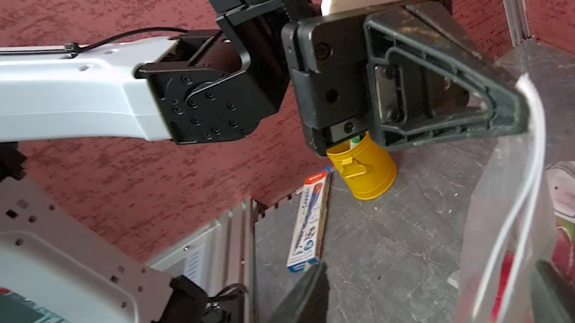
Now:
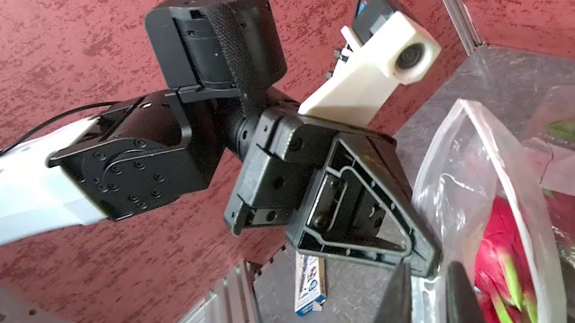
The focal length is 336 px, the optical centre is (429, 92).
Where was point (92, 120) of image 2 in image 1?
moved
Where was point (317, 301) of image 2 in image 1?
[309, 263]
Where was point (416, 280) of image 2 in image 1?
moved
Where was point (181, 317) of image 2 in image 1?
[185, 235]
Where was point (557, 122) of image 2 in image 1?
out of view
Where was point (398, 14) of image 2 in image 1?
moved
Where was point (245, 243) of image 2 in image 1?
[253, 182]
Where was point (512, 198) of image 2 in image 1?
moved
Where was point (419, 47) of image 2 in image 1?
moved
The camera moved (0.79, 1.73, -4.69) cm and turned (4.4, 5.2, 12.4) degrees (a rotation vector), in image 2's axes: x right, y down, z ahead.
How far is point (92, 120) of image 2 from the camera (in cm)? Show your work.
Same point in image 1: it moved, so can't triangulate
Estimated depth ≈ 24.2 cm
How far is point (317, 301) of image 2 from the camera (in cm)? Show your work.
Same point in image 1: (309, 263)
Lens distortion: small, but non-square pixels can throw off triangulation
Estimated depth ≈ 54.0 cm
